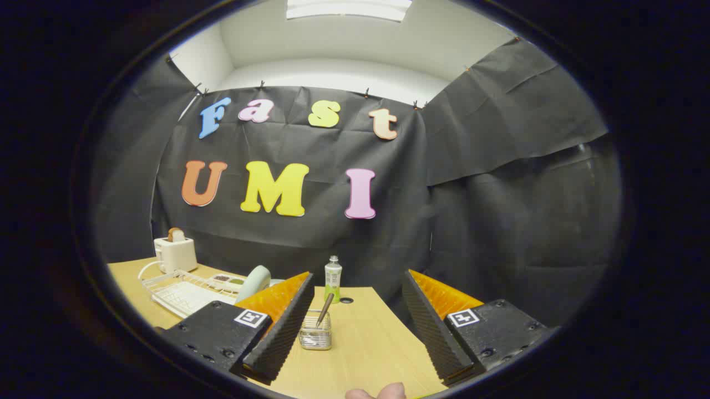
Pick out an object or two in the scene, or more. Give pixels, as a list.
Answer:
- spoon [325,308]
- small clear basket [315,337]
- white wire dish rack [186,291]
- pale green plate [254,281]
- white toaster [176,252]
- pale wooden worktop [378,355]

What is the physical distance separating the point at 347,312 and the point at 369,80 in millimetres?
1658

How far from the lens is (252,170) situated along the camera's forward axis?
81.6 cm

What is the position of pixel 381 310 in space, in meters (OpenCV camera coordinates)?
(0.071, 0.403, 0.483)

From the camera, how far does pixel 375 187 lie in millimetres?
969

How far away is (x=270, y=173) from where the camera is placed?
845mm

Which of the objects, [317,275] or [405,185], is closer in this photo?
[317,275]

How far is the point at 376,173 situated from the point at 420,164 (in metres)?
0.309

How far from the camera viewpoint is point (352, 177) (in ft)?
3.110

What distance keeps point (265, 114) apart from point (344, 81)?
655 mm

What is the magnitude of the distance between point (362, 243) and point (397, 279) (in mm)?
317

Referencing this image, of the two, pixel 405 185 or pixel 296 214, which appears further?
pixel 405 185

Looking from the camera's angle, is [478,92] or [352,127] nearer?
[478,92]

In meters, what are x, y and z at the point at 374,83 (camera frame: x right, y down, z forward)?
(0.115, -1.091, 1.102)

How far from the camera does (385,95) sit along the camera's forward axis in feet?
3.629

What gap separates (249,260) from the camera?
74.7cm

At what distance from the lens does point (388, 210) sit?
0.980 meters

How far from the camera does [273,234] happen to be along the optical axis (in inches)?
31.86
